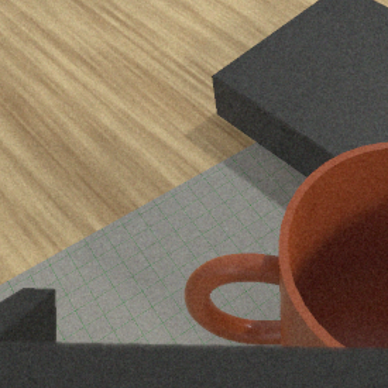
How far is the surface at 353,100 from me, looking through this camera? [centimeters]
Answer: 31 centimeters.
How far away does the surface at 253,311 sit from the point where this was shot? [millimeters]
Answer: 288 millimeters.
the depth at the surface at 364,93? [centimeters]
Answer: 32 centimeters.
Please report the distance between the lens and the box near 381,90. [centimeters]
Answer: 32 centimeters.
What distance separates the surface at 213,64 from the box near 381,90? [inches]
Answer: 5 inches.
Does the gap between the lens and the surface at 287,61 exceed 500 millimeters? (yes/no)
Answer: No.
